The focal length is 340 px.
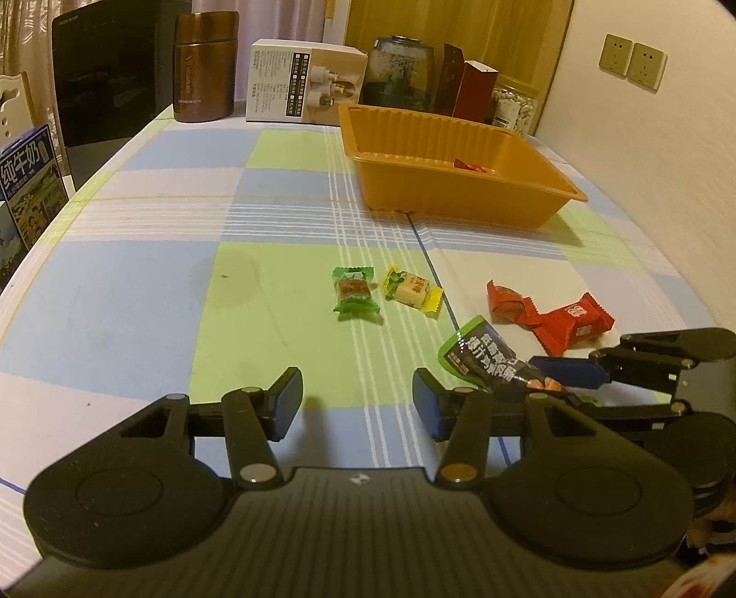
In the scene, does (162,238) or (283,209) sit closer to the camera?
(162,238)

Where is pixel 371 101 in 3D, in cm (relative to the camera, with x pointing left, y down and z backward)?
(-2.1, -34.0, -55.2)

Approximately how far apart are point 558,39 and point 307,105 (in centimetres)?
63.5

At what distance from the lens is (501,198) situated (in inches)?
12.67

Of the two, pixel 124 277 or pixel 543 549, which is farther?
pixel 124 277

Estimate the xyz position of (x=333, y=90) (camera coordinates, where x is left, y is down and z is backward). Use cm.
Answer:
(4.2, -32.0, -48.4)

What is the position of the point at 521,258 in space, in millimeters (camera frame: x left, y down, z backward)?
(-163, -32, -318)

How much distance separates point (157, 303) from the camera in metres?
0.21

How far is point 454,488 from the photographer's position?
57mm

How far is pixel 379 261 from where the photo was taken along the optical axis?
0.28m

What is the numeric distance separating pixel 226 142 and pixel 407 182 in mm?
282

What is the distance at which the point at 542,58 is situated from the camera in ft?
1.93

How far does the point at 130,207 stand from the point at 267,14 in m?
1.29

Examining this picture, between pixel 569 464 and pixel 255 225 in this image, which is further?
pixel 255 225

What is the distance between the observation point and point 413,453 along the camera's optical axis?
16.8 cm

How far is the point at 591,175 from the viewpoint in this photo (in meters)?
0.58

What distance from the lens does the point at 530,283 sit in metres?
0.29

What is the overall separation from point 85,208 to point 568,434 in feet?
1.40

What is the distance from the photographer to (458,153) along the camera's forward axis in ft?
1.52

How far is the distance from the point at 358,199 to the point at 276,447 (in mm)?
266

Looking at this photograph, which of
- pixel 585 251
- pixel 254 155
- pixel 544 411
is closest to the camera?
pixel 544 411

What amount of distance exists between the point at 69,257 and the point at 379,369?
0.923ft

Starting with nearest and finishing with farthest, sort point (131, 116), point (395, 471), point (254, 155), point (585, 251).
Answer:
point (395, 471)
point (585, 251)
point (254, 155)
point (131, 116)
